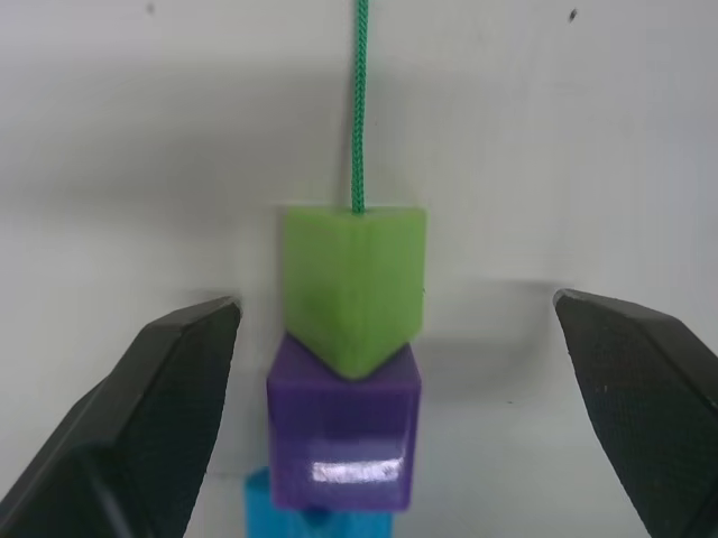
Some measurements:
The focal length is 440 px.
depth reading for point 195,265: 10.4 cm
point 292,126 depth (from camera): 9.7 cm
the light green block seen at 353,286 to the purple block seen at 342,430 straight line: 2.9 cm
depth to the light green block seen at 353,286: 8.0 cm
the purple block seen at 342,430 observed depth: 8.5 cm
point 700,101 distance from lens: 9.9 cm
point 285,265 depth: 9.2 cm
